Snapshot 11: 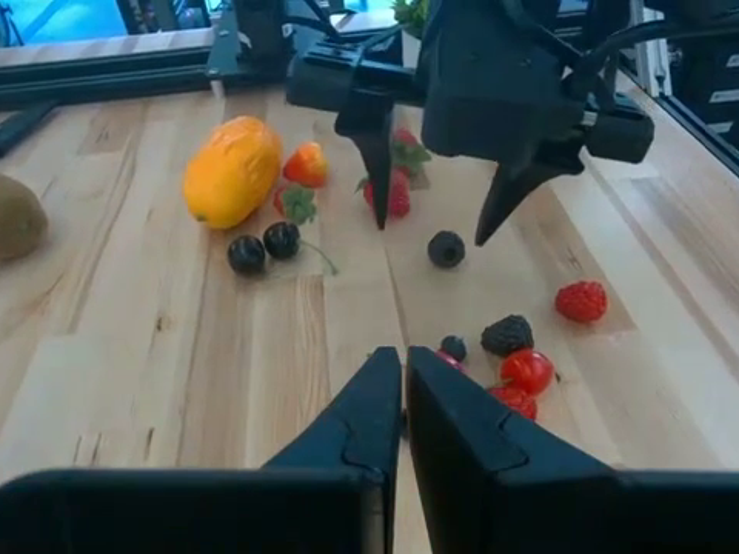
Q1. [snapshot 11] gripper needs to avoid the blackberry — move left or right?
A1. Left

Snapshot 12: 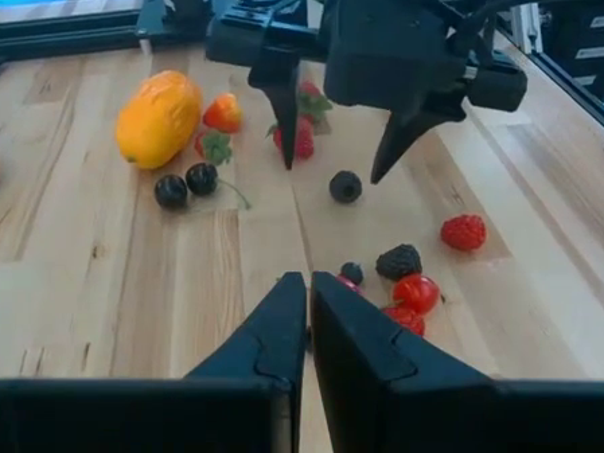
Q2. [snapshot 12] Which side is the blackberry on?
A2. Right

